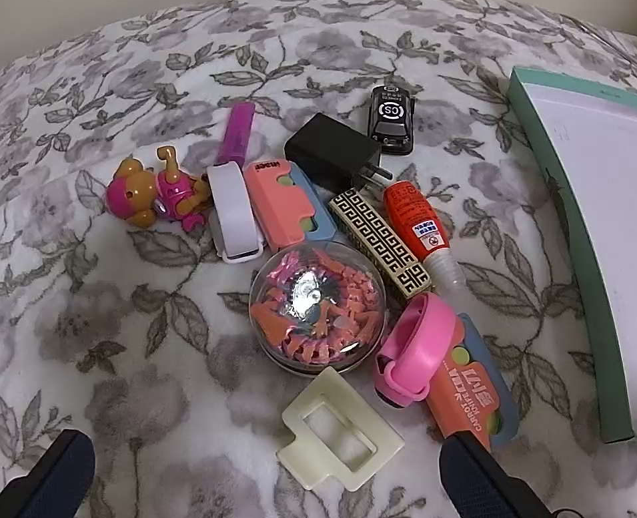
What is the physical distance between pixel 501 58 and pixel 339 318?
1.076 ft

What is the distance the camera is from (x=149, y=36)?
431 mm

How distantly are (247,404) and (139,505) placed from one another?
8.3 centimetres

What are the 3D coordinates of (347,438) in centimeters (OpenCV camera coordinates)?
(1.6, 8.8, 18.8)

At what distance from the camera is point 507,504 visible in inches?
2.73

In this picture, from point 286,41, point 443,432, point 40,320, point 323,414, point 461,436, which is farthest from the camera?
point 286,41

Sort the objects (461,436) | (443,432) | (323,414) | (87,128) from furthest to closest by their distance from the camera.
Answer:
(87,128) → (323,414) → (443,432) → (461,436)

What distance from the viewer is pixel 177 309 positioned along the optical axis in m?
0.232

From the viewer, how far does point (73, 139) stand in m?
0.338

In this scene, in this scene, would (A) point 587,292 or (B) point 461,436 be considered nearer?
(B) point 461,436

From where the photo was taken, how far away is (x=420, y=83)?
12.85 inches

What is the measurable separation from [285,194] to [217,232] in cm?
4.7

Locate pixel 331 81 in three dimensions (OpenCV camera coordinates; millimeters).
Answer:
(15, -155, 333)

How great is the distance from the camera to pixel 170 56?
39.2cm

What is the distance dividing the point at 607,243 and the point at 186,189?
0.944 ft

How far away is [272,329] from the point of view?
0.192 meters

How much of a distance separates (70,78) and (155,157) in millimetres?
258

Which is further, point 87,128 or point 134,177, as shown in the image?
point 87,128

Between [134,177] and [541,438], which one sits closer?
[541,438]

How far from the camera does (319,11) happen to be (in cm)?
41.4

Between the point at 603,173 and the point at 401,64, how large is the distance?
0.648 feet

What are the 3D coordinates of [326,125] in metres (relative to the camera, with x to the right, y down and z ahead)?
(0.007, -0.089, 0.263)

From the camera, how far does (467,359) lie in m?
0.185
